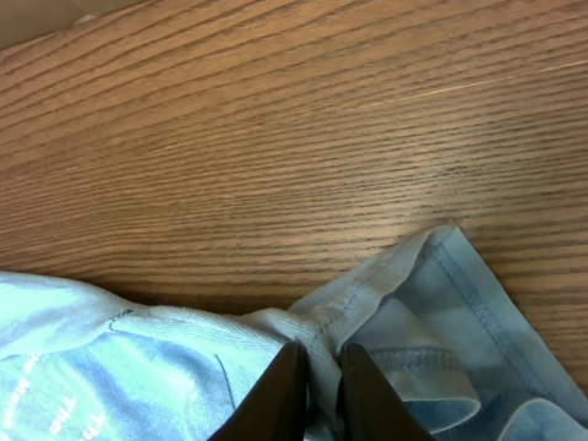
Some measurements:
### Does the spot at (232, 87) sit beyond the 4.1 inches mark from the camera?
yes

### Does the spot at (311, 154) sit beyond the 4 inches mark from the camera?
yes

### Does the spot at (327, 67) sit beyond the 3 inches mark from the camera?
yes

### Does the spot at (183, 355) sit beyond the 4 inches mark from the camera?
yes

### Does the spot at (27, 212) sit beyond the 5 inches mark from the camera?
yes

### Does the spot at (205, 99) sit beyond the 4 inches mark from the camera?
yes

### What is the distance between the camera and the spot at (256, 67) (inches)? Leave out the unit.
8

